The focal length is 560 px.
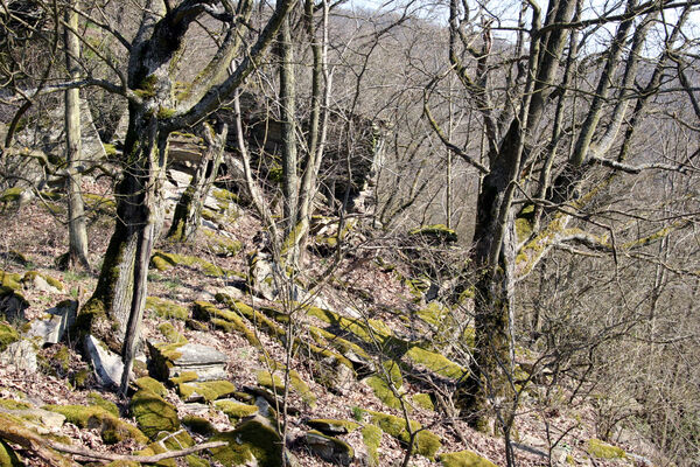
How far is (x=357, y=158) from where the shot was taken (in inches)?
611

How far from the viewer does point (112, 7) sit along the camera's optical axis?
14.1 meters

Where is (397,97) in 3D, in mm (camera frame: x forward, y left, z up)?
(9055, -762, 2193)

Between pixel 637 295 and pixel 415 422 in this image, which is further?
pixel 637 295

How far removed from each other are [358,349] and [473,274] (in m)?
2.20

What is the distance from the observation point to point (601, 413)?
10.0 meters

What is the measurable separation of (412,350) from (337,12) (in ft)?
25.0

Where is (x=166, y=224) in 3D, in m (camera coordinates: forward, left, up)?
(12.82, 4.20, 0.20)

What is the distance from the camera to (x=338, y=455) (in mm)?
6102

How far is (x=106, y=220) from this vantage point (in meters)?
11.8

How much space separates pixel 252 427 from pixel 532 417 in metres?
5.79

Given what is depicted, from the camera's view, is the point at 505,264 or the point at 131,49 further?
the point at 505,264

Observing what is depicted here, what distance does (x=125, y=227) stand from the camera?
6680mm

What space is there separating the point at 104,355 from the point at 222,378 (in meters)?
1.42

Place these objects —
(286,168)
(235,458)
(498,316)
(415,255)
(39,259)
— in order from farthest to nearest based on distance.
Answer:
(415,255) > (286,168) > (39,259) > (498,316) > (235,458)

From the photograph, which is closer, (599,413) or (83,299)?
(83,299)

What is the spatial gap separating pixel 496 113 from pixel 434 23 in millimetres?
2827

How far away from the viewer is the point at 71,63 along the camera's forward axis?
9.49 meters

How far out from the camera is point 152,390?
19.7 feet

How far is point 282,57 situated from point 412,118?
9.32 metres

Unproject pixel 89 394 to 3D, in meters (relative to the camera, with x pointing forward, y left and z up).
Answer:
(5.84, 2.71, -1.67)

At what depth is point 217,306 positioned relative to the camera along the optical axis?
29.0ft

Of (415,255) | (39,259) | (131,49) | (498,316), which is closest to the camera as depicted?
(131,49)
